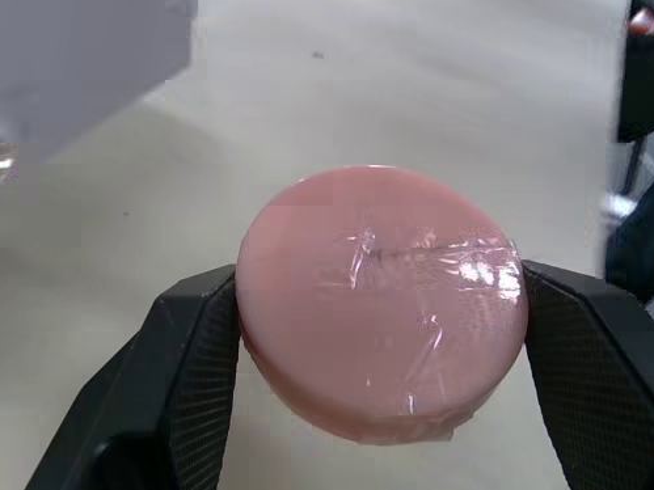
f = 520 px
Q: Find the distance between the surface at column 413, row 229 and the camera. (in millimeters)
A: Around 102 mm
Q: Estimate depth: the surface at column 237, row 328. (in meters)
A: Around 0.096 m
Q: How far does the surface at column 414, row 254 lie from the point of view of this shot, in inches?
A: Around 3.9 in
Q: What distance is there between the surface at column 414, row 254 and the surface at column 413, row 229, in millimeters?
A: Around 6 mm
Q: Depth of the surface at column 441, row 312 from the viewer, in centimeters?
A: Around 9.1 cm
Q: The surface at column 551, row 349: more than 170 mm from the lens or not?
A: No
